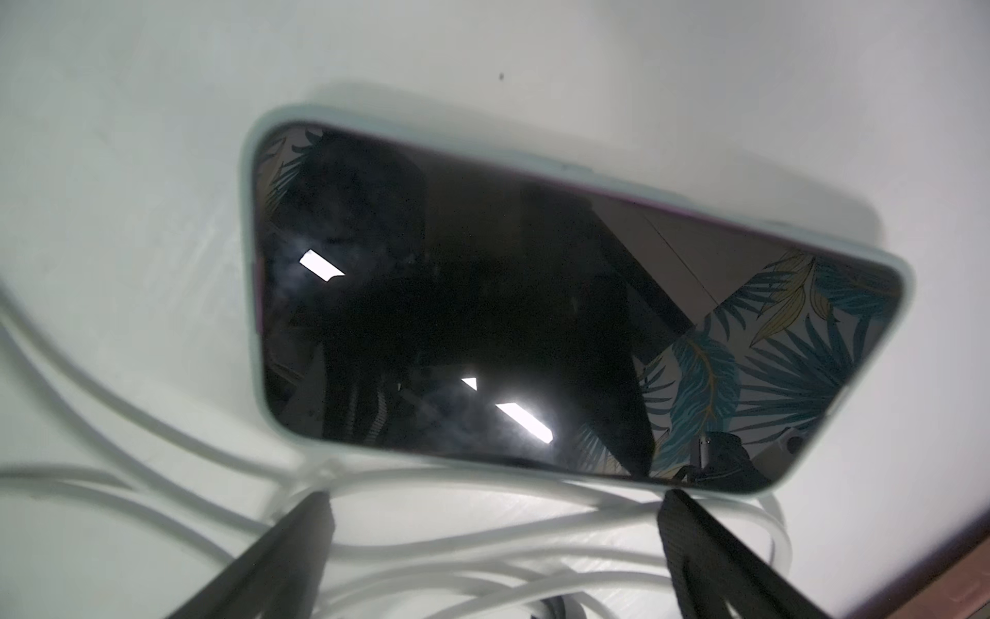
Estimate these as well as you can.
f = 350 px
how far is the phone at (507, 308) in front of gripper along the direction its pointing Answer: 1.2 cm
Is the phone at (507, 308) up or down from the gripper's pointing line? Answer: up
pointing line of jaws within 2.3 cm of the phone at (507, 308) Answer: no
